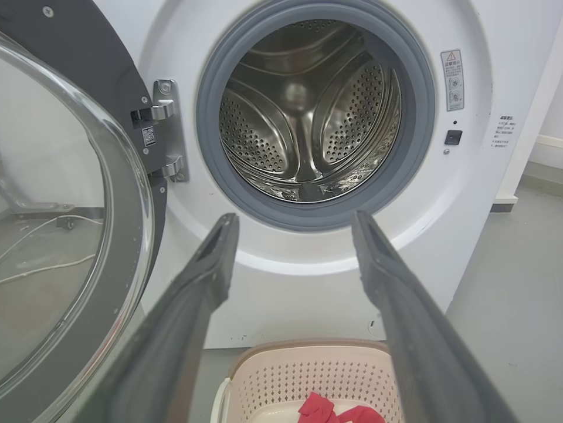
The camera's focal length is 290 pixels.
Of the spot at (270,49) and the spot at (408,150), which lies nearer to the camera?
The spot at (408,150)

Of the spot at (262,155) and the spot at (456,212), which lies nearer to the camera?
The spot at (456,212)

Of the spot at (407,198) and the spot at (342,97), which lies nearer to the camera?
The spot at (407,198)

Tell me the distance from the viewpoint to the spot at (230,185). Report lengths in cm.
45.6 cm

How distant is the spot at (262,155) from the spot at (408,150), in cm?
46.7 cm

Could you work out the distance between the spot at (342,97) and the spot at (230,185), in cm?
46.7 cm

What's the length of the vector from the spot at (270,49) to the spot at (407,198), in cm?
47.9 cm

